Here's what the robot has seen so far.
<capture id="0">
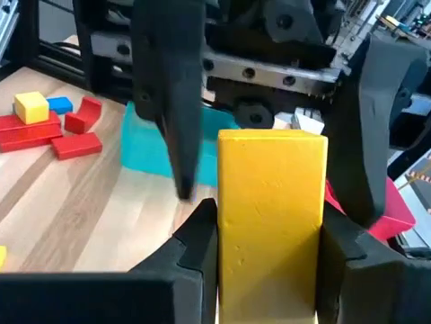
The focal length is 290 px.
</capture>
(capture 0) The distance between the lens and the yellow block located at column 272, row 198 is 3.1 inches.
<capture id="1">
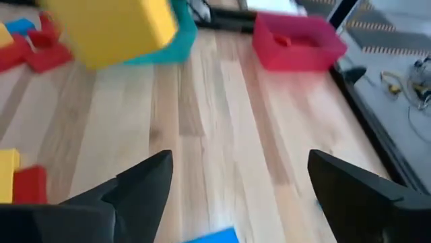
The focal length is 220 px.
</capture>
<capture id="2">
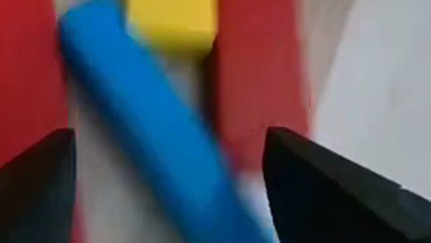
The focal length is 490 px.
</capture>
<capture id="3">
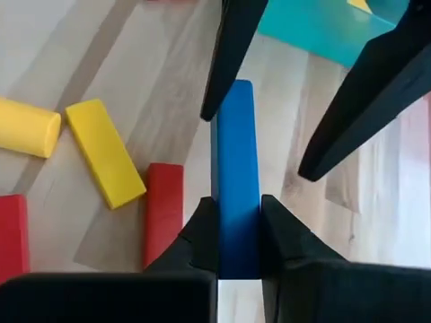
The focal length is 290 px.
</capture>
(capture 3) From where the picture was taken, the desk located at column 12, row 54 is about 7.8 inches away.
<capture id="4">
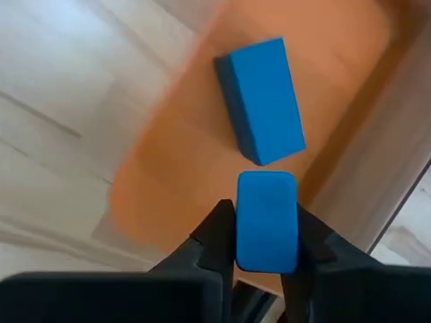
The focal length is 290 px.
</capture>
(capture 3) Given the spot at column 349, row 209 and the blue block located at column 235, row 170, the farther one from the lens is the spot at column 349, row 209.
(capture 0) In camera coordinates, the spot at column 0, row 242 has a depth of 11.7 inches.
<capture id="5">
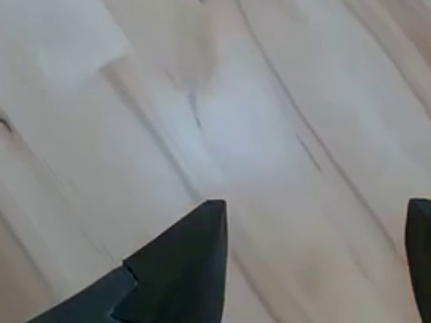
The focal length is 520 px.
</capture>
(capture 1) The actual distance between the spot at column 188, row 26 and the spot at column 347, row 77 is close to 14.3 inches.
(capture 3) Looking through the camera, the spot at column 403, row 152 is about 13.0 inches away.
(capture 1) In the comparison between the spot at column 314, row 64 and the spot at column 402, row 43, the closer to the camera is the spot at column 314, row 64.
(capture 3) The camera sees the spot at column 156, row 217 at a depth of 7.5 inches.
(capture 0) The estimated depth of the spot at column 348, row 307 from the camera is 2.3 inches.
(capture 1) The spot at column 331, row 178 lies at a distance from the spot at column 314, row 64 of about 17.9 inches.
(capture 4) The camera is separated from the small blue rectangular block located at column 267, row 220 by 2.9 inches.
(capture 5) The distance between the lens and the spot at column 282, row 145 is 10.4 inches.
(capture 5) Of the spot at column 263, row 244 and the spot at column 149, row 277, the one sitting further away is the spot at column 263, row 244.
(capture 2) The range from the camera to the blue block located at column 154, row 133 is 4.7 inches.
